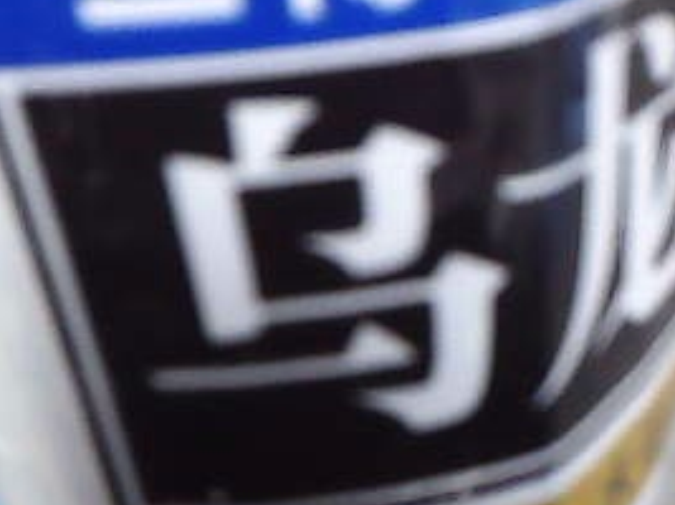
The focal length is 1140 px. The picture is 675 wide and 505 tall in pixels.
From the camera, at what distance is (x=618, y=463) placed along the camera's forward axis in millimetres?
72

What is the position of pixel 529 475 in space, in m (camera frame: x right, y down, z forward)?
(0.011, 0.013, 0.067)

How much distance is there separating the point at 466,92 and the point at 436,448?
2.1 cm

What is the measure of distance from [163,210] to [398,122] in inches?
0.48

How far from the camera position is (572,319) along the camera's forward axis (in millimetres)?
64

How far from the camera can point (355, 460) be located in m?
0.06

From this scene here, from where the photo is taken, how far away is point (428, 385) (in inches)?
2.42

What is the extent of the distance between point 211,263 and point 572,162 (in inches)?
0.77

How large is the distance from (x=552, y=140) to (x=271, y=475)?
0.02m

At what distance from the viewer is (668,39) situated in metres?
0.06

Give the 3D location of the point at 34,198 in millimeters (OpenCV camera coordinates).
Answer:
(-15, -3, 56)

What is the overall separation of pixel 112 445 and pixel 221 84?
21 mm

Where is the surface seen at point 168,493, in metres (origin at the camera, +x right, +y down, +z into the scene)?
(-0.009, 0.014, 0.063)

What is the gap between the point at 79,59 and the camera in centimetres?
5.3

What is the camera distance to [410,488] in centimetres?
6.4

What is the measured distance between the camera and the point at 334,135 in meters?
0.06

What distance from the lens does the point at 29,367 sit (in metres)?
0.06

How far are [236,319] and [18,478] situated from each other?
1.8cm
